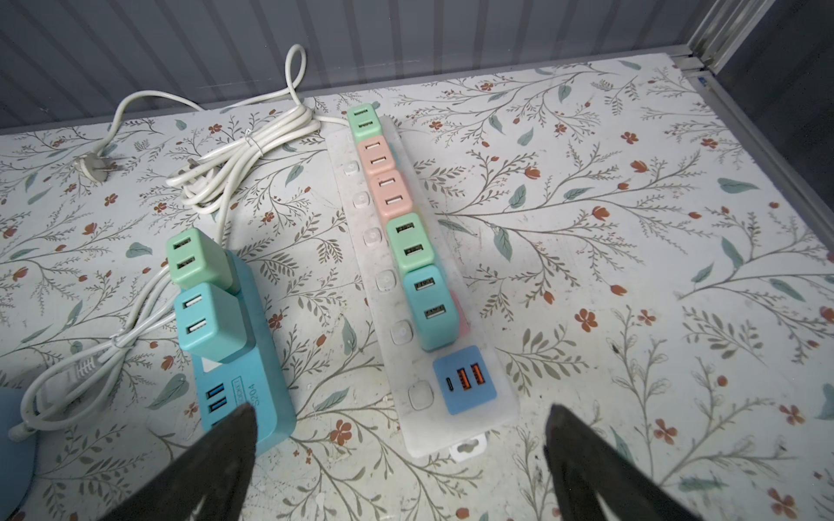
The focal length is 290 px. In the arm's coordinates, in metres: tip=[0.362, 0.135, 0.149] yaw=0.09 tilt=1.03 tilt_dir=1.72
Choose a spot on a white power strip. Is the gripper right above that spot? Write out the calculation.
White power strip: at (474, 419)
Spot straight below the gripper: (416, 433)
Gap right in the image ≈ 0.038 m
Gap up in the image ≈ 0.007 m
Image right, in the arm's axes = (cos(yaw), sin(yaw)) = (cos(0.09), sin(0.09)) = (0.996, 0.090)
Image up, in the arm's axes = (-sin(yaw), cos(yaw)) = (-0.090, 0.996)
Move = gap right × image right + gap up × image up = 0.038 × (0.996, 0.090) + 0.007 × (-0.090, 0.996) = (0.037, 0.010) m
Target = tip + move = (0.362, 0.135) + (0.037, 0.010) = (0.399, 0.145) m
Length of the move = √(0.037² + 0.010²) = 0.038 m
Lined up (within 0.02 m)? 0.038 ≥ 0.02, so no
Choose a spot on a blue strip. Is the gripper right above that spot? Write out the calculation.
Blue strip: at (275, 396)
Spot straight below the gripper: (416, 433)
Gap right in the image ≈ -0.100 m
Gap up in the image ≈ 0.023 m
Image right, in the arm's axes = (cos(yaw), sin(yaw)) = (cos(0.09), sin(0.09)) = (0.996, 0.090)
Image up, in the arm's axes = (-sin(yaw), cos(yaw)) = (-0.090, 0.996)
Move = gap right × image right + gap up × image up = -0.100 × (0.996, 0.090) + 0.023 × (-0.090, 0.996) = (-0.102, 0.014) m
Target = tip + move = (0.362, 0.135) + (-0.102, 0.014) = (0.260, 0.149) m
Length of the move = √((-0.102)² + 0.014²) = 0.103 m
Lined up (within 0.02 m)? 0.103 ≥ 0.02, so no
